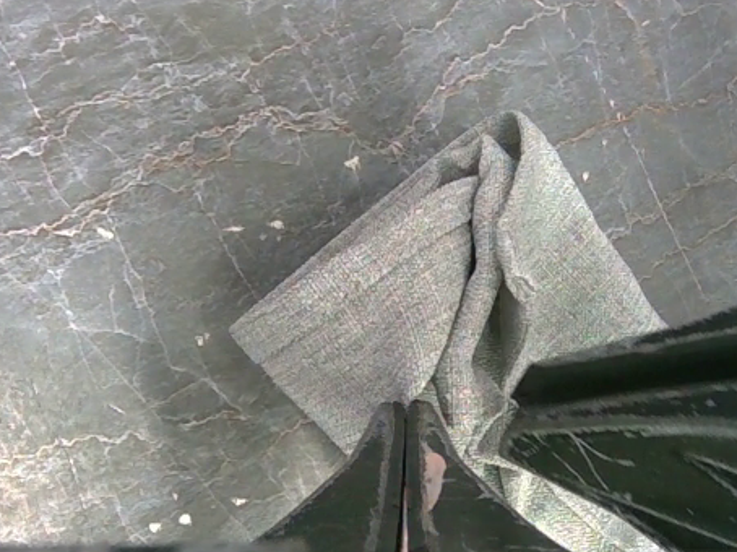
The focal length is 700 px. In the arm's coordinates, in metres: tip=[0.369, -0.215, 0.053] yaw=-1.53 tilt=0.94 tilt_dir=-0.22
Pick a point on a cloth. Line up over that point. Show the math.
Cloth: pixel (473, 281)
Going straight down, the gripper lands at: (354, 403)
Error right in the image ~ 0.022 m
Error up in the image ~ 0.031 m
Image right, in the arm's axes = (cos(yaw), sin(yaw)) = (cos(-1.53), sin(-1.53)) = (0.041, -0.999)
Image up, in the arm's axes = (-sin(yaw), cos(yaw)) = (0.999, 0.041)
Move = error right * image right + error up * image up = 0.022 * (0.041, -0.999) + 0.031 * (0.999, 0.041) = (0.032, -0.021) m
Goal = tip + move = (0.369, -0.215) + (0.032, -0.021) = (0.401, -0.236) m
Length of the move = sqrt(0.032**2 + (-0.021)**2) = 0.038 m
Lined up before the move (within 0.02 m)? 0.038 >= 0.02, so no
